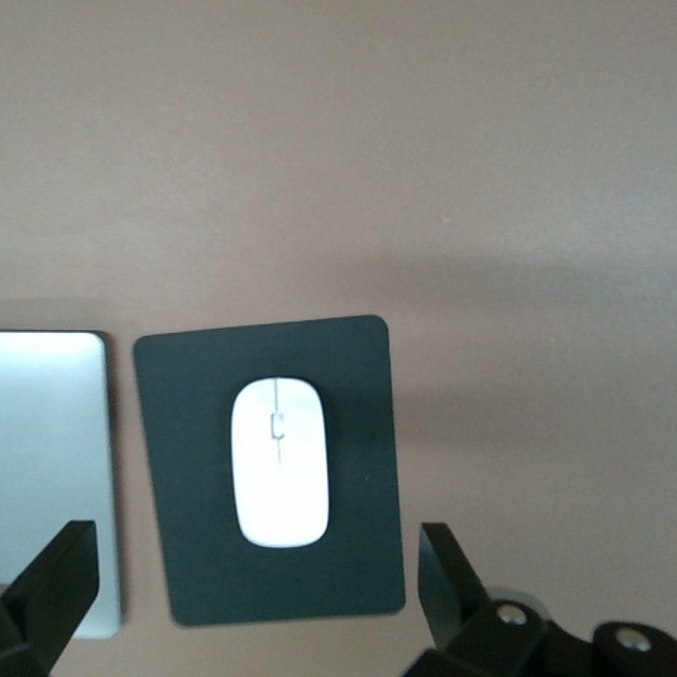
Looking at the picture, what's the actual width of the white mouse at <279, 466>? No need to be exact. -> Approximately 6 centimeters.
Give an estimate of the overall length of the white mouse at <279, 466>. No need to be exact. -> Approximately 11 centimeters.
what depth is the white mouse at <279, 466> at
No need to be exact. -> Approximately 35 centimeters.
